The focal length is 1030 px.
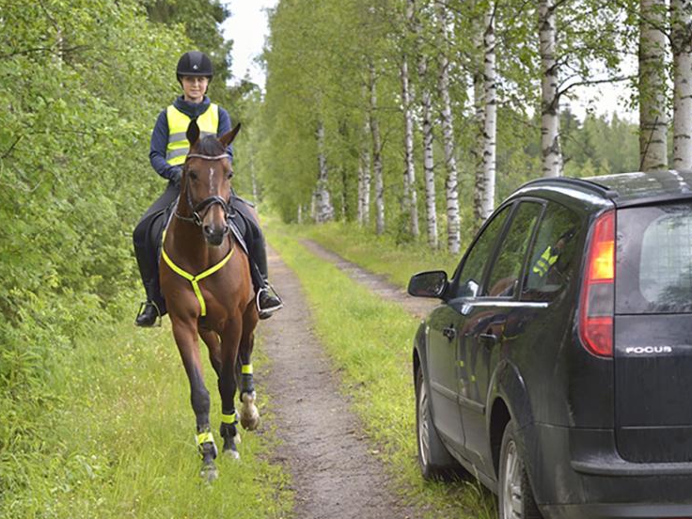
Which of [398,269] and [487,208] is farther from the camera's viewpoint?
[398,269]

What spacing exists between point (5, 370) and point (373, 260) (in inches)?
918

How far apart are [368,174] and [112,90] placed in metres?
34.3

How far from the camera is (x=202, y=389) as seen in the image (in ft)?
26.6

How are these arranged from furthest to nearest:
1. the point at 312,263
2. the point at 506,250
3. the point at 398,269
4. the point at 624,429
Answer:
the point at 312,263
the point at 398,269
the point at 506,250
the point at 624,429

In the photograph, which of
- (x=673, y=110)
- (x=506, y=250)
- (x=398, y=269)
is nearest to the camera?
(x=506, y=250)

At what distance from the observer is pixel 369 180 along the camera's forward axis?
4852 cm

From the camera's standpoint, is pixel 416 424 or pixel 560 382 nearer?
pixel 560 382

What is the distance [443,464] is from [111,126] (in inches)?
182

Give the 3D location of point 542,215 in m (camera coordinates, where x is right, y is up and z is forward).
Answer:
(1.01, 0.22, 5.30)

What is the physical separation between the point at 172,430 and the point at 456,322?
351 centimetres

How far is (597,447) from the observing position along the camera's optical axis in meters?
4.23

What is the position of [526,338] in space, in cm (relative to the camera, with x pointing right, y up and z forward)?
(84, -37, 474)

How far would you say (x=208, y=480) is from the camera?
24.2ft

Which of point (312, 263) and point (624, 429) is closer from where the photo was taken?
point (624, 429)

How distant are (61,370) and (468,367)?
5218 mm

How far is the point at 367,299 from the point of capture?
19.4 m

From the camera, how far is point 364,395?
10.8 meters

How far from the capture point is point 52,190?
9.66 metres

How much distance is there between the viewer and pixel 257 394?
37.8 ft

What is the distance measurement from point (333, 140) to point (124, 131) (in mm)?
38812

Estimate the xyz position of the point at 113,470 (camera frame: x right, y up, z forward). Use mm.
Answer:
(-1722, -1562, 7559)

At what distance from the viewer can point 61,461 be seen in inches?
314
